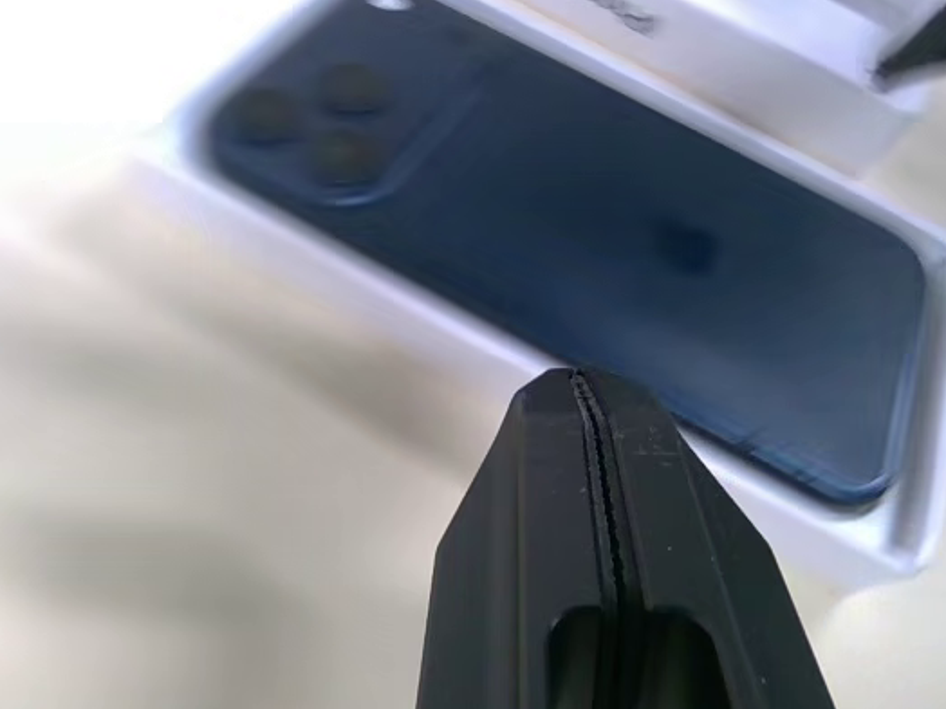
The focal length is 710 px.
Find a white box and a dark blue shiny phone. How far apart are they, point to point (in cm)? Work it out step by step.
White box: pixel (889, 542), depth ≈ 12.5 cm
Dark blue shiny phone: pixel (439, 127), depth ≈ 14.5 cm
Difference across the image ≈ 11.4 cm
Depth difference = 14.5 - 12.5 = 2.0 cm
Distance = √(difference across the image² + depth difference²) = √(11.4² + 2.0²) = 11.6 cm
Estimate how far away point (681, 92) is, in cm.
19.9
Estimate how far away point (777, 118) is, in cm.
19.6
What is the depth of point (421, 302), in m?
0.129
